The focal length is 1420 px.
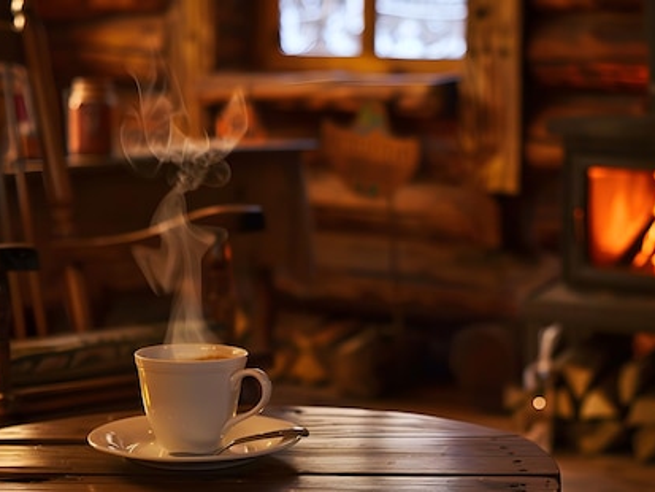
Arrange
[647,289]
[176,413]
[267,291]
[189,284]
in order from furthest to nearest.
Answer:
[267,291]
[647,289]
[189,284]
[176,413]

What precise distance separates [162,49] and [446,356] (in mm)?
1366

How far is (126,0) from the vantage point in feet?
15.4

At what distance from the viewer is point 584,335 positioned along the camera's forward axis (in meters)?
3.62

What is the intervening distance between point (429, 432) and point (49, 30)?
3.53 meters

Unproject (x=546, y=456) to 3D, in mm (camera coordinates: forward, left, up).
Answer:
(1584, -244, -235)

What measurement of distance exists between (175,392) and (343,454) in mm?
208

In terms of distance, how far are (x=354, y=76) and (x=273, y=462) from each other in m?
2.86

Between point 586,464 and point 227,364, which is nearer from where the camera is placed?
point 227,364

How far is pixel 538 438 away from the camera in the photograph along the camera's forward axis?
3572 millimetres

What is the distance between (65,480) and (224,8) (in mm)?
3198

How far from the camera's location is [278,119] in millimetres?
4461

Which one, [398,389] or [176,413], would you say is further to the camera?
[398,389]

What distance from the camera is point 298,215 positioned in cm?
383

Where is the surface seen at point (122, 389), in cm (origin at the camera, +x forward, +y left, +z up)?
(241, 34, -24)

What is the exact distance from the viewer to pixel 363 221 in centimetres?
436

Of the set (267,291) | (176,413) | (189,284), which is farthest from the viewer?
(267,291)

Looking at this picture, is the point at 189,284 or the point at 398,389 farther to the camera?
the point at 398,389

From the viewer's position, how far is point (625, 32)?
3767mm

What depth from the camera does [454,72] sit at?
430 cm

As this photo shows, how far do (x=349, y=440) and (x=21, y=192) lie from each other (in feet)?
4.67

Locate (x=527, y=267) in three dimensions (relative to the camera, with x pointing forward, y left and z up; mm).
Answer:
(4073, -574, -61)

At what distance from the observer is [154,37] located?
4.68 meters
